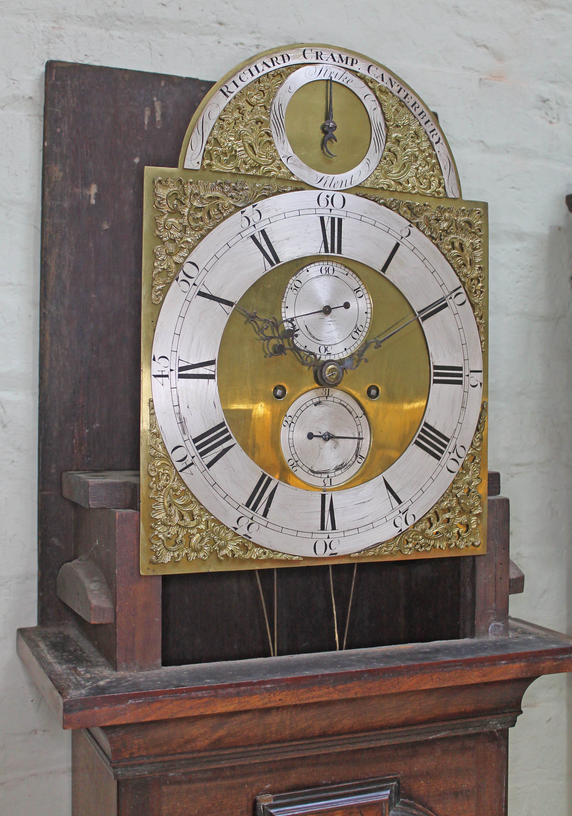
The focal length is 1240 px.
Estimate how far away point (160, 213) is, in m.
0.949
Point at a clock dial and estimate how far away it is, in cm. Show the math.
Location: (205, 384)
Edges: (303, 193), (322, 553)
Span in pixels = √((322 - 303)² + (553 - 193)²) = 361 px
Real span ≈ 28.7 cm
Distance from the camera = focal length × real span / span in pixels = 1240 × 28.7 / 361 = 98.6 cm
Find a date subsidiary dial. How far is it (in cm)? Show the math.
Location: (325, 437)
Edges: (322, 486), (328, 388)
Span in pixels = √((328 - 322)² + (486 - 388)²) = 98 px
Real span ≈ 7.8 cm
Distance from the camera = focal length × real span / span in pixels = 1240 × 7.8 / 98 = 98.7 cm
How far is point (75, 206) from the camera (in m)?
1.074
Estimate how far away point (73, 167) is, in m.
1.074
